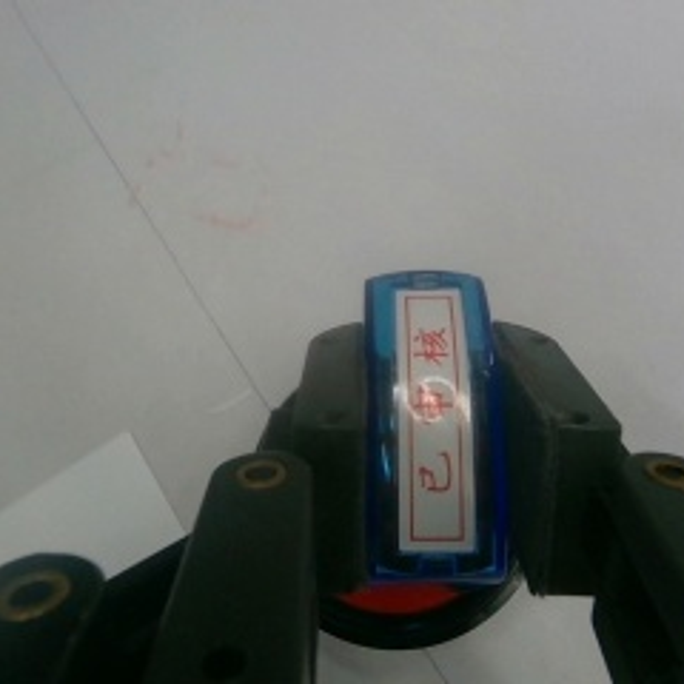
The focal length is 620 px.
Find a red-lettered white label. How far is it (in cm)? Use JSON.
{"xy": [428, 323], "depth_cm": 9.6}
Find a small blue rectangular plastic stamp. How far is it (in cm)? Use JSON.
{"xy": [437, 488], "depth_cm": 8.8}
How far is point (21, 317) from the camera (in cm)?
18.4
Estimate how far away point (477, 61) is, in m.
0.22
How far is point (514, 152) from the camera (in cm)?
19.9
